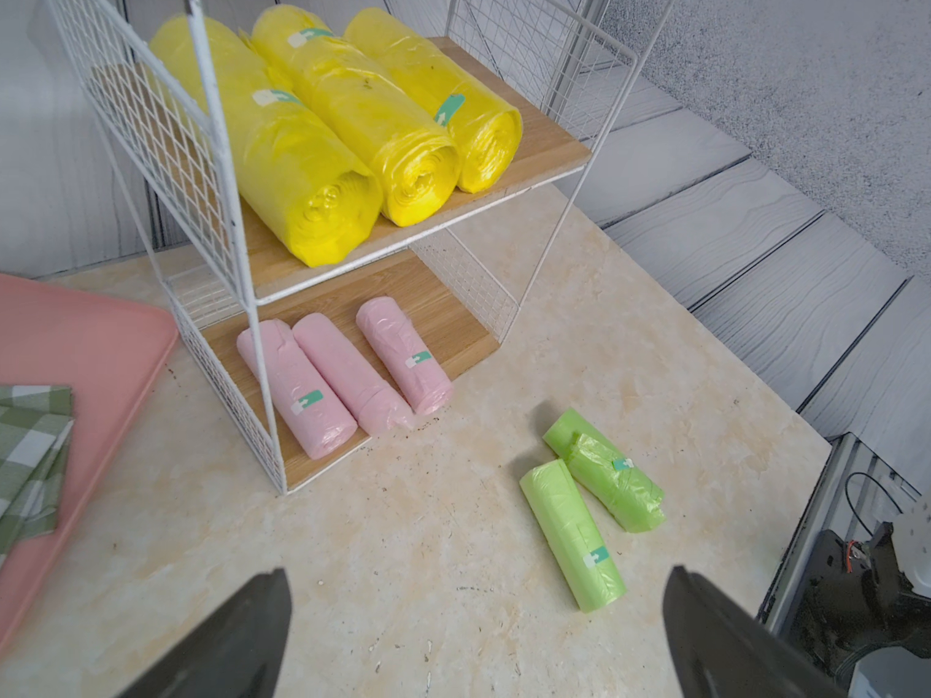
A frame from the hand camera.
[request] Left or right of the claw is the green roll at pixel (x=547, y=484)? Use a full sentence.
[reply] To grasp the green roll at pixel (x=547, y=484), the jaws have to slide right.
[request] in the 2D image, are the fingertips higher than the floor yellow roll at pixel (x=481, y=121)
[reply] No.
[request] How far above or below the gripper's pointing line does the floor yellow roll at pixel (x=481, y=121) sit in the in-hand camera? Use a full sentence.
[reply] In the end effector frame, the vertical misalignment between the approach axis and the floor yellow roll at pixel (x=481, y=121) is 3.6 inches up.
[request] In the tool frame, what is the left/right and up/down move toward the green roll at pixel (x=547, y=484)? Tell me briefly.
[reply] Move the gripper 3.2 inches right and 8.1 inches down.
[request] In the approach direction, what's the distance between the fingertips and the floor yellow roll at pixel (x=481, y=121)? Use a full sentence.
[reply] The floor yellow roll at pixel (x=481, y=121) lies ahead of the gripper tips, along the gripper axis, by 8.1 inches.
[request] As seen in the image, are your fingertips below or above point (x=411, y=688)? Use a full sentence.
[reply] In the image, the fingertips are above point (x=411, y=688).
